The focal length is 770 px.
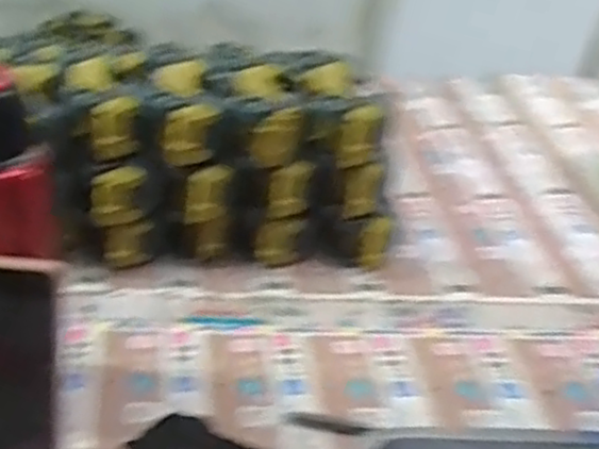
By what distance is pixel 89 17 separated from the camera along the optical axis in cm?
193.9

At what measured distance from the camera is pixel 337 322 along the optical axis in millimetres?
751

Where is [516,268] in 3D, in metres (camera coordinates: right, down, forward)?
(0.224, 0.052, 0.868)

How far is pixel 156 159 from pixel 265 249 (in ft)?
0.478

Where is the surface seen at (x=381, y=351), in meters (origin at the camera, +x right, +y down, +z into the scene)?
(0.074, 0.119, 0.724)

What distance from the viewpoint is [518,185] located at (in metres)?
1.023

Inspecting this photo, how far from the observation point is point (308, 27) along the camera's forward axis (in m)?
2.286

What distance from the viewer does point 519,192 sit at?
3.309 feet

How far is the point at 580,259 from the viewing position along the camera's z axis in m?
0.893

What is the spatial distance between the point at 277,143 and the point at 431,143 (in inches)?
16.94

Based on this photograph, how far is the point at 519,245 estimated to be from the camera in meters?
0.906

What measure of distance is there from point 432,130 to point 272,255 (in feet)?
1.435

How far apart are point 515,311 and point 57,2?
1.487 meters

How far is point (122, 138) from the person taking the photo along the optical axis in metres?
0.702

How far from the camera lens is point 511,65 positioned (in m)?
2.262

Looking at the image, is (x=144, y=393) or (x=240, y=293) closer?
(x=144, y=393)

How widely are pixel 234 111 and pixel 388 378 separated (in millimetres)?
279

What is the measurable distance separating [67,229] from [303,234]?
0.797 feet

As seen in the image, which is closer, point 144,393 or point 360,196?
point 144,393

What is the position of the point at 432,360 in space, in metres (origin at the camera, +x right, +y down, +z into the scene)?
(0.119, 0.126, 0.723)
